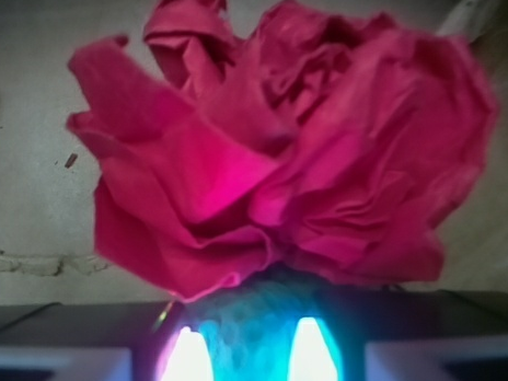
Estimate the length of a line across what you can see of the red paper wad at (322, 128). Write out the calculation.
True span ≈ 5.7 cm
Opposite edges: (87, 148), (494, 114)
Span in the image = √((494 − 87)² + (148 − 114)²) = 408 px
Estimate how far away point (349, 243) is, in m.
0.052
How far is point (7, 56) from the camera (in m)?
0.084
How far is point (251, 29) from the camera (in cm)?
8.3
